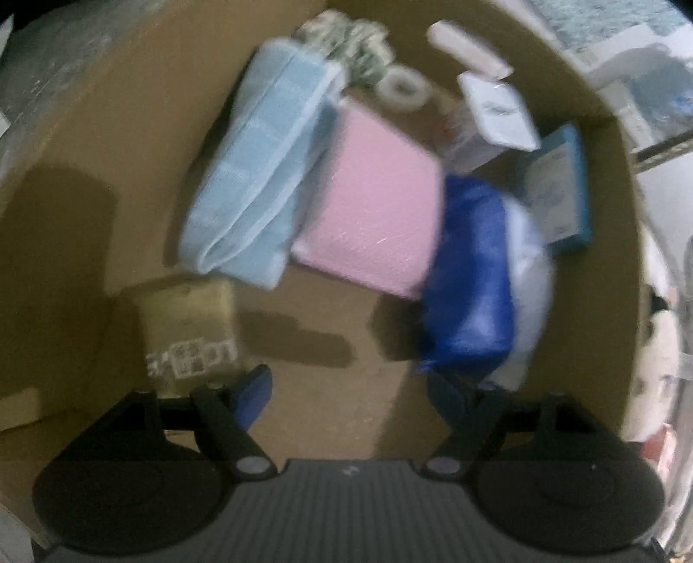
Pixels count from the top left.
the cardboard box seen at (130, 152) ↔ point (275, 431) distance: 168 millimeters
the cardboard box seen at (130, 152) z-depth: 97 millimeters
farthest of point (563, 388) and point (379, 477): point (563, 388)
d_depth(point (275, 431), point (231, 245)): 35 millimeters
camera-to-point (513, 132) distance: 194 millimeters
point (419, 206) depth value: 179 millimeters
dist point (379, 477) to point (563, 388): 175 millimeters
